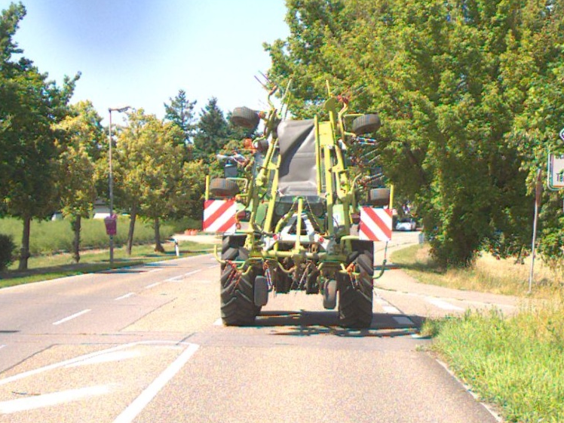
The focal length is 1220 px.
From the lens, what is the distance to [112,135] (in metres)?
68.5

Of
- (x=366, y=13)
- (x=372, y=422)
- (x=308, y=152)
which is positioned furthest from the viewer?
(x=366, y=13)

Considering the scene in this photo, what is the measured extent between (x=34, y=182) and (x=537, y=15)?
74.0 feet

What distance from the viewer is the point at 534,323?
1692 cm

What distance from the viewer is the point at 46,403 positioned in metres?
10.4

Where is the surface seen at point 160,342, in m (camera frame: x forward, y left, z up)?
(15.66, 1.56, -1.60)

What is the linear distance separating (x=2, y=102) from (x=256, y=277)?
3030 cm

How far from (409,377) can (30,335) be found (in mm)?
6480

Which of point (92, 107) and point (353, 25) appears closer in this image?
point (353, 25)

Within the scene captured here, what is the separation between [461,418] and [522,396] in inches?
21.5

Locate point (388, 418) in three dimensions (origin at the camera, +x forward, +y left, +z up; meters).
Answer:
(9.69, -0.85, -1.57)

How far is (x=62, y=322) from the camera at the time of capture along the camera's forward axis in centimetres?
1890

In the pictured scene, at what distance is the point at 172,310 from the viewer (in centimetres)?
2237

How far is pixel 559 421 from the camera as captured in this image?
8.83 m

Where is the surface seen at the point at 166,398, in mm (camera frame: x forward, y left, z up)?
(10677, 1011, -1559)

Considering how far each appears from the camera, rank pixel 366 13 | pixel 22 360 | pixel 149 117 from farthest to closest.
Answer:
pixel 149 117 > pixel 366 13 > pixel 22 360

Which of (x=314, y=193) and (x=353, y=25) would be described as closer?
(x=314, y=193)

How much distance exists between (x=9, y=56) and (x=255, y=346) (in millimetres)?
32786

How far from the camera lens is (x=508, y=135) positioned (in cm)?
3725

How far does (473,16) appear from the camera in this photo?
145 feet

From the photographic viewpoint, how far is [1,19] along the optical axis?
4608cm

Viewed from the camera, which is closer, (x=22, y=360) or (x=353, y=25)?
(x=22, y=360)

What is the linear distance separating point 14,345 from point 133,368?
123 inches
